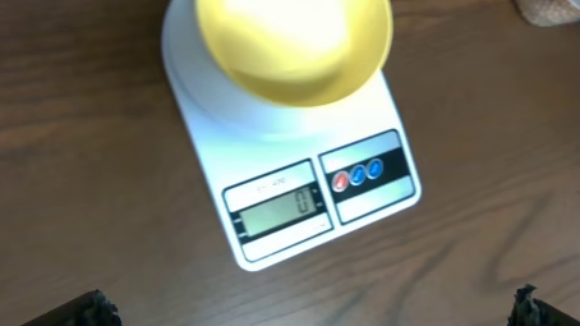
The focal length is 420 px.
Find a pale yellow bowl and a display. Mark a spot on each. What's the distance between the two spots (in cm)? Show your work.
Pale yellow bowl: at (294, 13), depth ≈ 28.6 cm
Display: at (291, 206), depth ≈ 29.7 cm
Gap across the image ≈ 13.4 cm
Depth gap = 29.7 - 28.6 = 1.1 cm
Straight-line distance = sqrt(gap across the image^2 + depth gap^2) = sqrt(13.4^2 + 1.1^2) = 13.4 cm
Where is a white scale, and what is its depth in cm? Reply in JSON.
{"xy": [308, 168], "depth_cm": 30.0}
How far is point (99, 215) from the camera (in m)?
0.281
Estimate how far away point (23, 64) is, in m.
0.279
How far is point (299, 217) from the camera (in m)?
0.299
